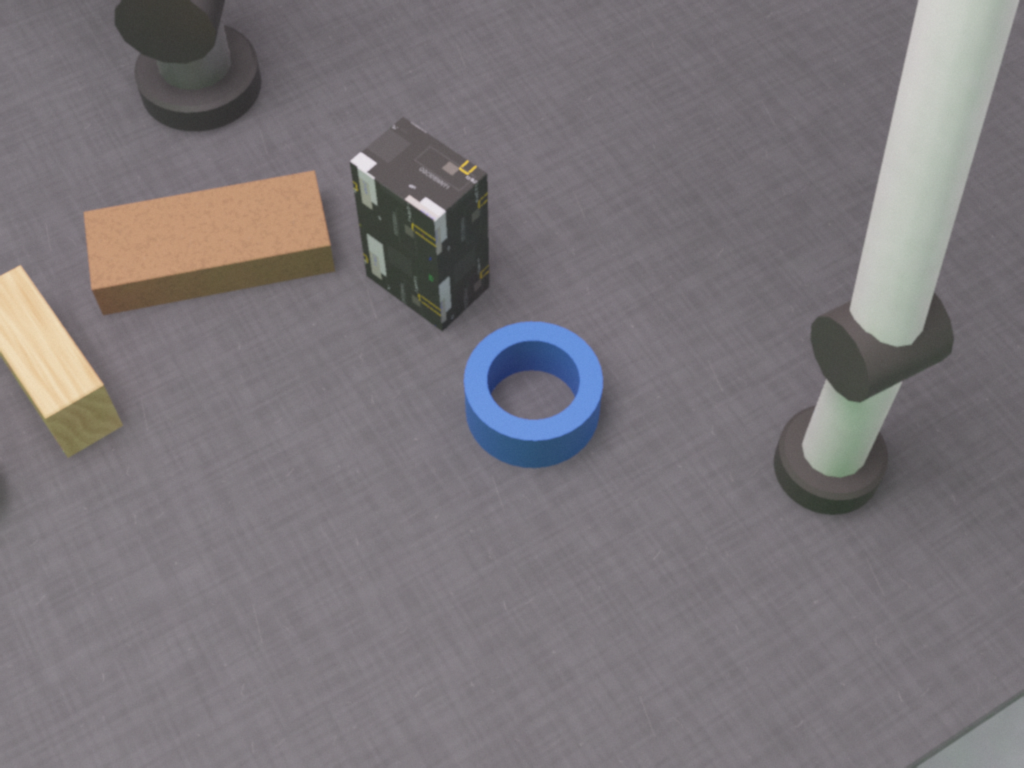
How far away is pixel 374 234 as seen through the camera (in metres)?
1.179

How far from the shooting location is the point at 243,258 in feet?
3.976

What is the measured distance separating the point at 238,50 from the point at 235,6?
0.338 ft

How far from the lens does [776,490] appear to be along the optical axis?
114.4 centimetres

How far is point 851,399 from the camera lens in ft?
3.229

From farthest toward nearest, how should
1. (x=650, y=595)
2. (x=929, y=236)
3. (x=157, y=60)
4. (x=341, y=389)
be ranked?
(x=157, y=60) > (x=341, y=389) > (x=650, y=595) > (x=929, y=236)

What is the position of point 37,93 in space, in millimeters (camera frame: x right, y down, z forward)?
(-462, -283, 1363)

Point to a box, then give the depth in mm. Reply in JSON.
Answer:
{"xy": [207, 243], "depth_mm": 1220}

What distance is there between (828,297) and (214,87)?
602 mm

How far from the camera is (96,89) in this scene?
1.366m

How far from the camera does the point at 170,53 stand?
4.132 ft

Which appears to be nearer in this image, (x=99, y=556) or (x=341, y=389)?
(x=99, y=556)

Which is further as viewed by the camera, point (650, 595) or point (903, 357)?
point (650, 595)

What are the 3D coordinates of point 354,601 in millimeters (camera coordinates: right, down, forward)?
(-123, 170, 1093)

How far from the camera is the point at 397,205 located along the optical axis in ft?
3.649

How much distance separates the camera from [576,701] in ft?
3.454

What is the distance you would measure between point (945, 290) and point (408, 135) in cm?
49.7

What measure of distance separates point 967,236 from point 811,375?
0.714 ft
